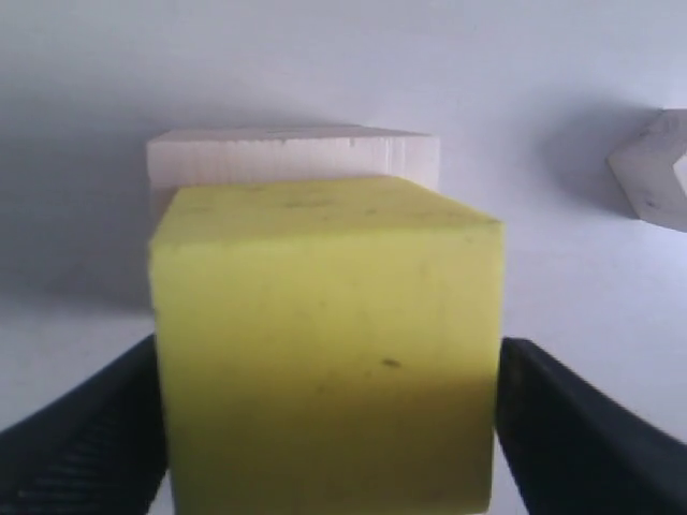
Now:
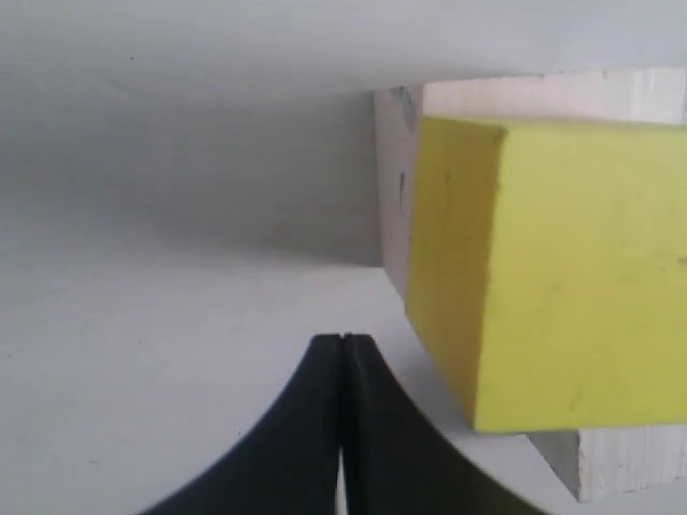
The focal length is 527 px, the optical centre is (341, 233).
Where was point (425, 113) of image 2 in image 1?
[152, 179]
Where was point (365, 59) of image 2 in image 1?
[163, 96]
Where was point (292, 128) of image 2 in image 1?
[80, 168]
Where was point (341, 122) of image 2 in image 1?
[139, 163]
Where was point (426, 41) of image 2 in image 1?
[232, 80]
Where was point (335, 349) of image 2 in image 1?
on the gripper
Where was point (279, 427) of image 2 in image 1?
on the gripper
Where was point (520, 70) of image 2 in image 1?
[335, 114]
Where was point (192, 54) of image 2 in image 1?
out of view
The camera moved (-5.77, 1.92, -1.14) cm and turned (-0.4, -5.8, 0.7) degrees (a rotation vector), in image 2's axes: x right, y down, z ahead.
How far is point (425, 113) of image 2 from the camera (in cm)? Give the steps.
In image 1: (152, 179)
Lens distortion: small
Without the rotation = (152, 179) rotated by (0.4, 5.8, -0.7) degrees = (210, 179)
Disparity in x = 210 − 425 = -215 px
Pixels from centre = 210 − 341 = -131 px
Depth = (focal length × move right − pixels from centre × move ahead) ÷ disparity = (527 × (-5.77) − (-131) × (-1.14)) ÷ (-215) = (-3040.79 − 149.34) ÷ (-215) = -3190.13 ÷ (-215) = 14.8 cm
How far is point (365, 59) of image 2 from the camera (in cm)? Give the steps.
In image 1: (163, 96)
Lens distortion: small
Without the rotation = (163, 96) rotated by (0.4, 5.8, -0.7) degrees = (219, 98)
Disparity in x = 219 − 365 = -146 px
Pixels from centre = 219 − 341 = -122 px
Depth = (focal length × move right − pixels from centre × move ahead) ÷ disparity = (527 × (-5.77) − (-122) × (-1.14)) ÷ (-146) = (-3040.79 − 139.08) ÷ (-146) = -3179.87 ÷ (-146) = 21.8 cm
